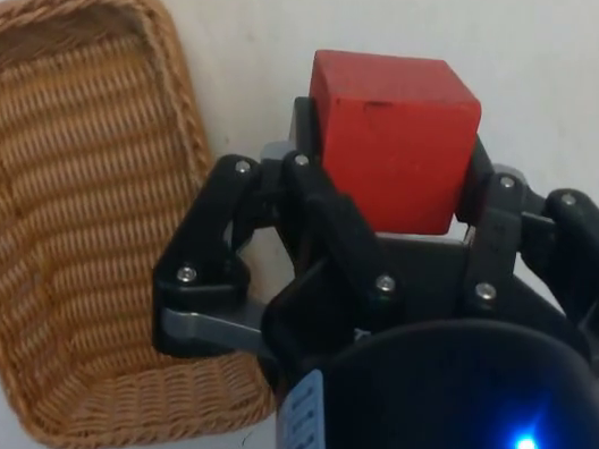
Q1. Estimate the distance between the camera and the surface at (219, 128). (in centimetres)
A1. The surface at (219, 128) sits about 46.2 cm away.

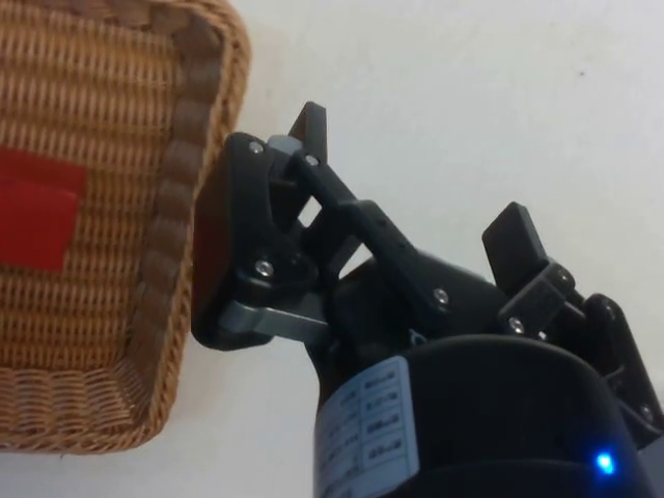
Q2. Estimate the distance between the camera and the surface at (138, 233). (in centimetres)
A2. The surface at (138, 233) sits about 41.9 cm away.

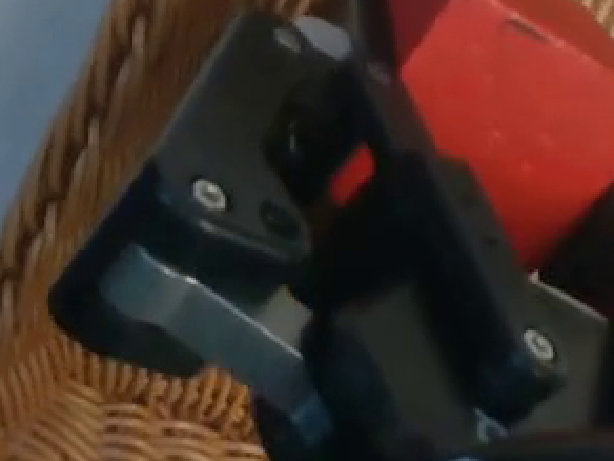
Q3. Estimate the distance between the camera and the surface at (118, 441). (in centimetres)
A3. The surface at (118, 441) sits about 37.7 cm away.

